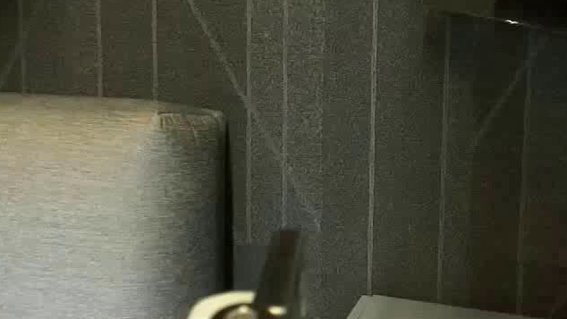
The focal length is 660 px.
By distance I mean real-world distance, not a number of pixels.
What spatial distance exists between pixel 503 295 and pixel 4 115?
983mm

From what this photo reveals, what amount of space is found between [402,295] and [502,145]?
14.83 inches

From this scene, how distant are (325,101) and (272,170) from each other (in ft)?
0.622

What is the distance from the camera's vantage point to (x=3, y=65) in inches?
64.60

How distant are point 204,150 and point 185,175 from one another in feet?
0.298

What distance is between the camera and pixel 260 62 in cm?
142.6

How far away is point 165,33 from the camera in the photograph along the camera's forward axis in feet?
4.904

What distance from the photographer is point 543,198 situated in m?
1.253

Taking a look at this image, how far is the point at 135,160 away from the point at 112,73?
20.82 inches

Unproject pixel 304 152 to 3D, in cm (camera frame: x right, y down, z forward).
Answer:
(4.7, -1.5, 140.6)

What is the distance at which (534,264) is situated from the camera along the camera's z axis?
4.161 feet

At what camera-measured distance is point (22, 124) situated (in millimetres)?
1128

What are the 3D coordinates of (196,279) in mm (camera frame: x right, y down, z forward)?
(-157, 220, 1217)

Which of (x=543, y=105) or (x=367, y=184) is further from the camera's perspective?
(x=367, y=184)

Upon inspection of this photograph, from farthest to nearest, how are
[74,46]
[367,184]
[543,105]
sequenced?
[74,46] → [367,184] → [543,105]

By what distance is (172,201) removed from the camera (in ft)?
3.692

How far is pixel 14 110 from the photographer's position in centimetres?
115.9

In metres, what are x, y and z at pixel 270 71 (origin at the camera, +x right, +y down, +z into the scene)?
(-0.025, -0.188, 1.420)

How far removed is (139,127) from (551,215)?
0.793 m

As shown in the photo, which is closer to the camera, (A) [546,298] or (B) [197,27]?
(A) [546,298]

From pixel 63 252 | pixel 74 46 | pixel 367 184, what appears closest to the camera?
pixel 63 252

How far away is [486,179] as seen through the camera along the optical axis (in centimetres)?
128.6
